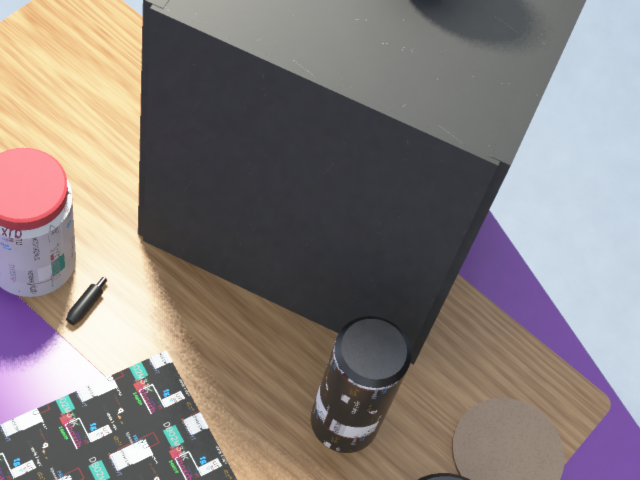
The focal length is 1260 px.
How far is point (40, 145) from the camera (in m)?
1.05
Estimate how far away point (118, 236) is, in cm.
102.0
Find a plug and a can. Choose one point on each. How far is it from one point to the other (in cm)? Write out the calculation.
Plug: at (86, 302), depth ≈ 97.4 cm
Can: at (360, 383), depth ≈ 84.1 cm
Gap in the image plane ≈ 21.3 cm
Depth gap = 97.4 - 84.1 = 13.3 cm
Straight-line distance = sqrt(gap in the image plane^2 + depth gap^2) = sqrt(21.3^2 + 13.3^2) = 25.1 cm
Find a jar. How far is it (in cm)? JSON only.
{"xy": [35, 223], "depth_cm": 89.0}
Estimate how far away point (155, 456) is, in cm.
91.9
